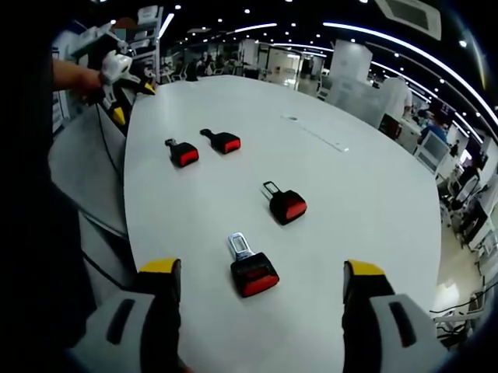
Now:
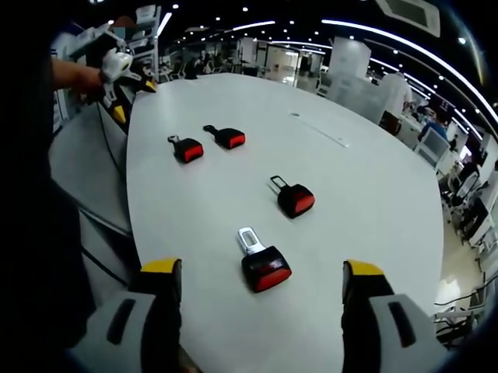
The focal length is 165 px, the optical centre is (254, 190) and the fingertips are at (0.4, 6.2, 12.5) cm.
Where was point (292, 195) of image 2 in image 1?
[284, 201]
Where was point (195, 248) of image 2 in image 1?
[189, 251]
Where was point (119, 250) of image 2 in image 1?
[116, 252]
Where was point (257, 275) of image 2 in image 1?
[245, 280]
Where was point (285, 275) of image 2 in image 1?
[273, 281]
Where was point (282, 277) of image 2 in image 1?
[270, 284]
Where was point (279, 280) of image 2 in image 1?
[267, 287]
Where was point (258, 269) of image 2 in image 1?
[246, 274]
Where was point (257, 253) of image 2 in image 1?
[245, 259]
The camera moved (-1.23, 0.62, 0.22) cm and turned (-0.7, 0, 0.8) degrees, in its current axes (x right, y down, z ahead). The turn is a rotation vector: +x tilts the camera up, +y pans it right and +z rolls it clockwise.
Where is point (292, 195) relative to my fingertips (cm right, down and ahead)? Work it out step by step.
Same point in image 1: (284, 201)
Lens distortion: small
With the camera's turn undone = (284, 201) rotated by (0.7, 0, -0.8) degrees = (284, 199)
Disparity in x = 284 - 292 = -8 px, too small to triangulate
Estimated depth ≈ 25.2 cm
Right of the camera = (x - centre x) × depth / focal length = (292 - 254) × 25.2 / 165 = 5.8 cm
Down from the camera = (y - centre y) × depth / focal length = (195 - 190) × 25.2 / 165 = 0.8 cm
From the fingertips = (right, down, depth) - fingertips = (5.8, 0.8, 25.2) - (0.4, 6.2, 12.5) = (5.4, -5.4, 12.7) cm
Would closing now pinch that exact spot? no
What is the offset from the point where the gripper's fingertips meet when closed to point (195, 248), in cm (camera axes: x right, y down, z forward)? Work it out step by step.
Same point in image 1: (189, 251)
Lens distortion: small
With the camera's turn undone = (189, 251) rotated by (0.7, 0, -0.8) degrees = (190, 250)
Disparity in x = 190 - 195 = -5 px, too small to triangulate
Estimated depth ≈ 20.8 cm
Right of the camera ≈ -8.1 cm
Down from the camera ≈ 8.1 cm
From the fingertips = (right, down, depth) - fingertips = (-8.1, 8.1, 20.8) - (0.4, 6.2, 12.5) = (-8.5, 1.9, 8.3) cm
Would closing now pinch that exact spot? no
